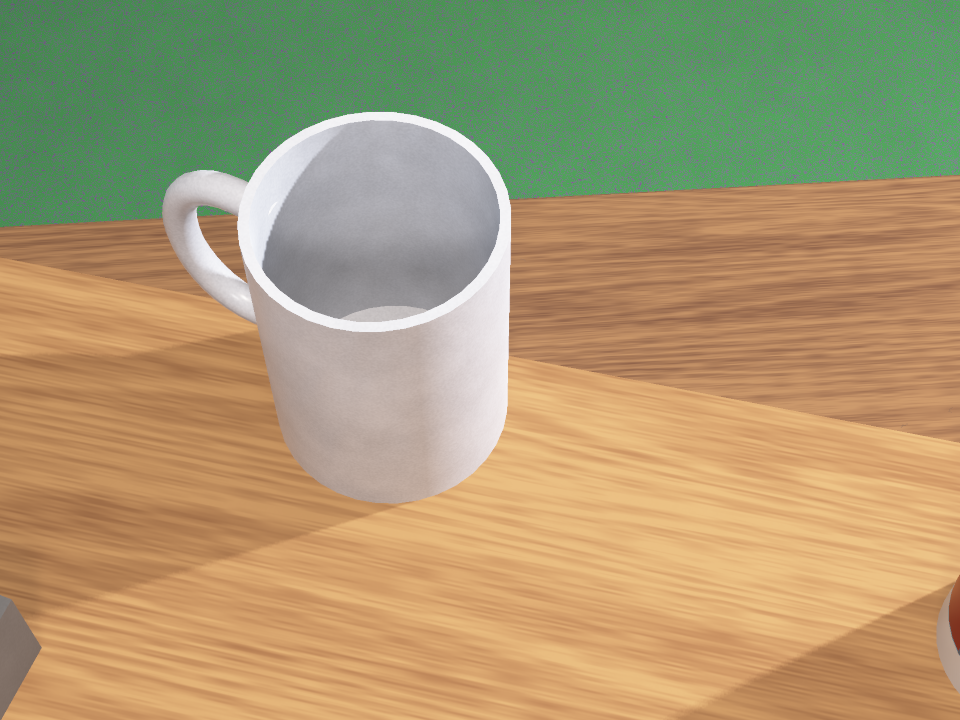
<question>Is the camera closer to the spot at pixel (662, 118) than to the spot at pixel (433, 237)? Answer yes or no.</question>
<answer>No.</answer>
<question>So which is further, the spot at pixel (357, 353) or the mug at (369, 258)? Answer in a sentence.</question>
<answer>It's the mug at (369, 258).</answer>
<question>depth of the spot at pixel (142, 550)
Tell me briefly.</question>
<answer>Approximately 483mm.</answer>
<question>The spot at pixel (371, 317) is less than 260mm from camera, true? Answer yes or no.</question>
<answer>No.</answer>
